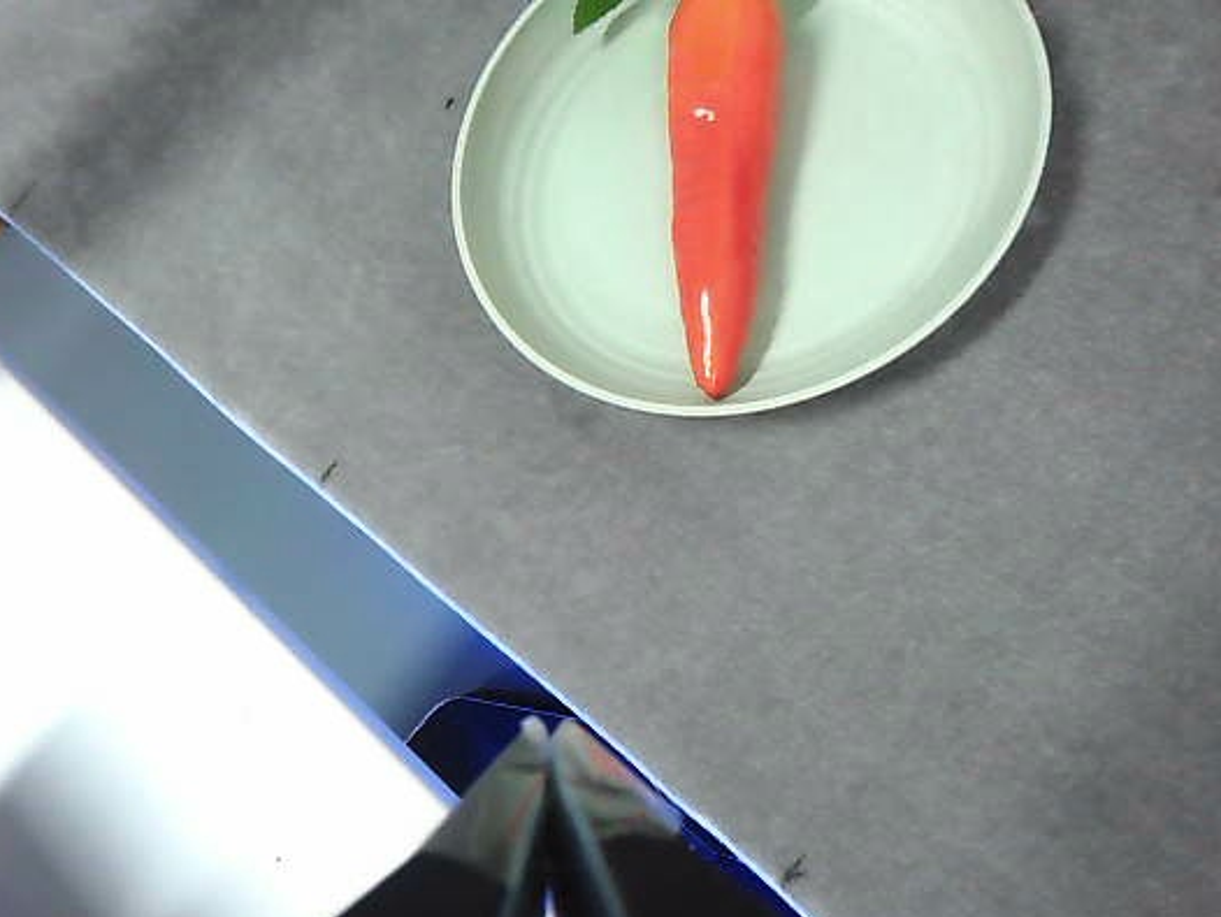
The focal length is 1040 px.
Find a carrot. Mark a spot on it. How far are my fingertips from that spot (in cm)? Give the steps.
Where the fingertips would meet: at (551, 755), depth ≈ 13.4 cm
Carrot: at (720, 175), depth ≈ 34.0 cm
Ahead = object depth − fingertip depth = 34.0 − 13.4 = 20.6 cm
Right of the fingertips ≈ 5.5 cm
Down from the fingertips ≈ -14.9 cm
Straight-line distance = √(ahead² + right² + down²) = √(20.6² + 5.5² + (-14.9)²) = 26.0 cm
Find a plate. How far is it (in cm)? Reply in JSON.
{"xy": [883, 210], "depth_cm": 35.3}
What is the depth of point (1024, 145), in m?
0.33
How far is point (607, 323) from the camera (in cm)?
37.4
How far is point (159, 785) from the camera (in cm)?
38.5
